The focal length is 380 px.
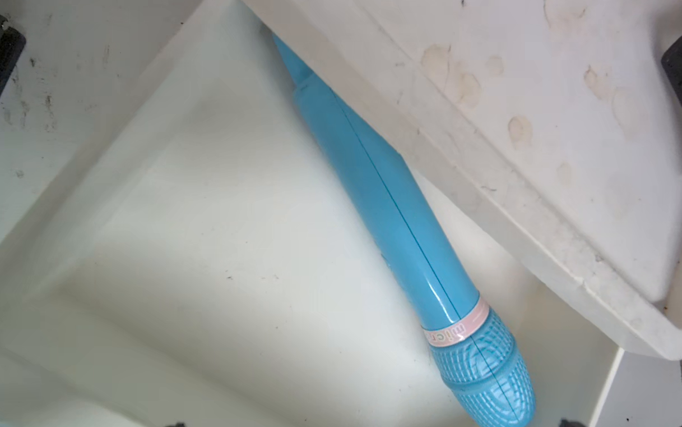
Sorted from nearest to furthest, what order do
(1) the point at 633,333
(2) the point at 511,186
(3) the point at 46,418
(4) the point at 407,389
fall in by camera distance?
(3) the point at 46,418, (2) the point at 511,186, (1) the point at 633,333, (4) the point at 407,389

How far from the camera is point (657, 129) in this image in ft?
0.603

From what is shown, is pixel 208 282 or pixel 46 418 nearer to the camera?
pixel 46 418

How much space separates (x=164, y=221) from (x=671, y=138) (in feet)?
0.846

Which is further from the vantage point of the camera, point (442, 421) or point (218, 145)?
point (442, 421)

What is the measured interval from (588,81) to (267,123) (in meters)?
0.151

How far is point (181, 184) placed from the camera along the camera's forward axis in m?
0.176

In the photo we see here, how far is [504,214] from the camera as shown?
5.30 inches

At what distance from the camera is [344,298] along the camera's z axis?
0.659 ft

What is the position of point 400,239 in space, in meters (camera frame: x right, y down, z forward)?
(0.030, 0.012, 0.181)

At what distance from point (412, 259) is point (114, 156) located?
0.125m

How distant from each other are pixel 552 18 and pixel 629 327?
0.133 m

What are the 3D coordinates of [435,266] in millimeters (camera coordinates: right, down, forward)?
(47, 24, 181)

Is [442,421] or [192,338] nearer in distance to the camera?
[192,338]

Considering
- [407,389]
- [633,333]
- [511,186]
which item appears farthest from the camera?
[407,389]

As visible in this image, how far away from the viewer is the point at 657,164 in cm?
18.2

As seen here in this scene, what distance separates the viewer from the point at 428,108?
12.4 cm

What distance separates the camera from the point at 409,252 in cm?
18.1

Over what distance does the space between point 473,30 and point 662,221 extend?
13.9 centimetres

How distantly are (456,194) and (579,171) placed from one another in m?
0.068

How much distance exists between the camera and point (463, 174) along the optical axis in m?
0.130

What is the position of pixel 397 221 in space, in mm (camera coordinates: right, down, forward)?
(28, 4, 179)

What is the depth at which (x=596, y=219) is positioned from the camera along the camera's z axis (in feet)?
0.536
